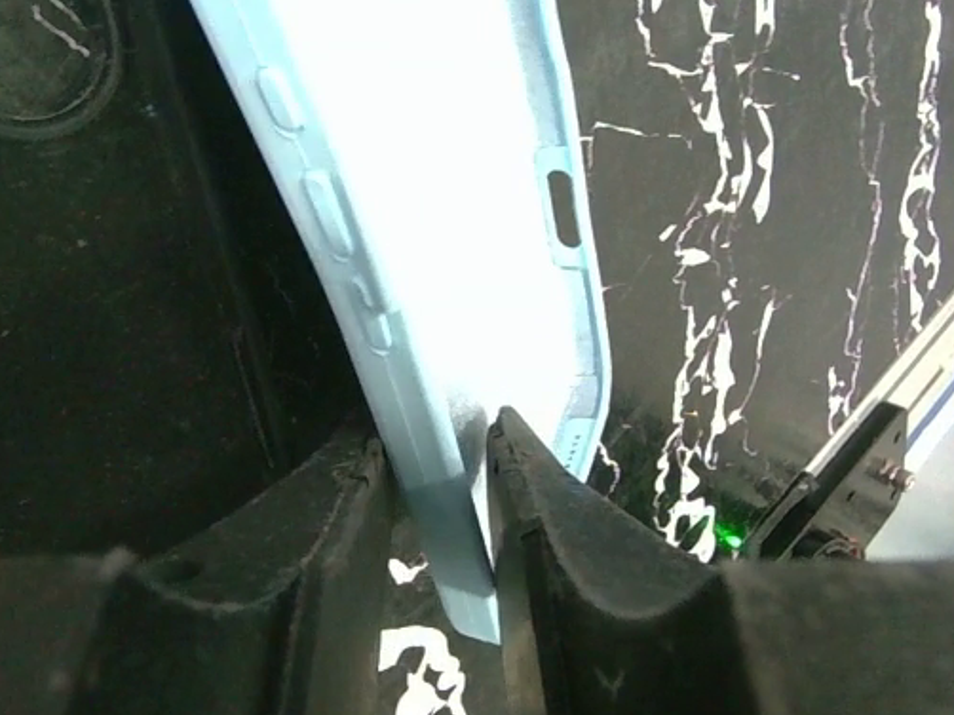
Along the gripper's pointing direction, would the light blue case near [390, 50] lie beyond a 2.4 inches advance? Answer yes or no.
no
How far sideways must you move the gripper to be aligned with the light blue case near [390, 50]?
left by 0.3 inches
